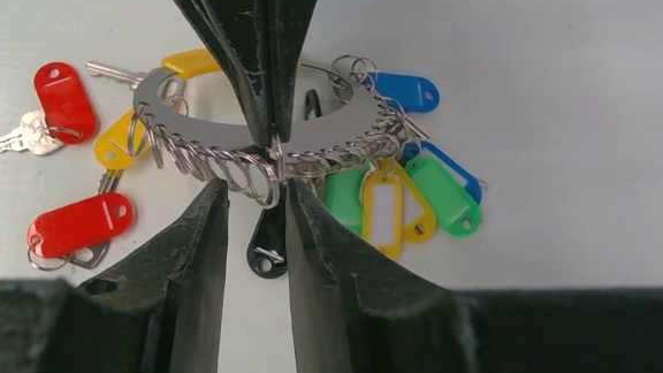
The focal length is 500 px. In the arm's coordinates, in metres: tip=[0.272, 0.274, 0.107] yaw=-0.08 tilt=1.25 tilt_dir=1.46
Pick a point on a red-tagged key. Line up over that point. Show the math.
Red-tagged key: at (59, 86)
Spot straight below the gripper: (236, 240)
Error right in the picture ≈ -0.093 m
Error up in the picture ≈ 0.077 m
Picture right, in the arm's axes = (cos(yaw), sin(yaw)) = (cos(-0.08), sin(-0.08)) = (0.997, -0.080)
Picture up, in the arm's axes = (-sin(yaw), cos(yaw)) = (0.080, 0.997)
Move = error right * picture right + error up * picture up = -0.093 * (0.997, -0.080) + 0.077 * (0.080, 0.997) = (-0.087, 0.084) m
Goal = tip + move = (0.272, 0.274) + (-0.087, 0.084) = (0.185, 0.358) m
Distance to move = sqrt((-0.087)^2 + 0.084^2) = 0.121 m
Lined up before the move (within 0.02 m)? 0.121 >= 0.02, so no
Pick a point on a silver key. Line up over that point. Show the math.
Silver key: at (29, 137)
Spot straight below the gripper: (236, 240)
Error right in the picture ≈ -0.105 m
Error up in the picture ≈ 0.049 m
Picture right, in the arm's axes = (cos(yaw), sin(yaw)) = (cos(-0.08), sin(-0.08)) = (0.997, -0.080)
Picture up, in the arm's axes = (-sin(yaw), cos(yaw)) = (0.080, 0.997)
Move = error right * picture right + error up * picture up = -0.105 * (0.997, -0.080) + 0.049 * (0.080, 0.997) = (-0.101, 0.057) m
Goal = tip + move = (0.272, 0.274) + (-0.101, 0.057) = (0.171, 0.331) m
Distance to move = sqrt((-0.101)^2 + 0.057^2) = 0.116 m
Lined up before the move (within 0.02 m)? 0.116 >= 0.02, so no
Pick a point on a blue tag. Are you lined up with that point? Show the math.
Blue tag: at (414, 92)
Spot straight below the gripper: (236, 240)
Error right in the picture ≈ 0.100 m
Error up in the picture ≈ 0.083 m
Picture right, in the arm's axes = (cos(yaw), sin(yaw)) = (cos(-0.08), sin(-0.08)) = (0.997, -0.080)
Picture up, in the arm's axes = (-sin(yaw), cos(yaw)) = (0.080, 0.997)
Move = error right * picture right + error up * picture up = 0.100 * (0.997, -0.080) + 0.083 * (0.080, 0.997) = (0.106, 0.075) m
Goal = tip + move = (0.272, 0.274) + (0.106, 0.075) = (0.378, 0.349) m
Distance to move = sqrt(0.106^2 + 0.075^2) = 0.130 m
Lined up (within 0.02 m)? 0.130 >= 0.02, so no
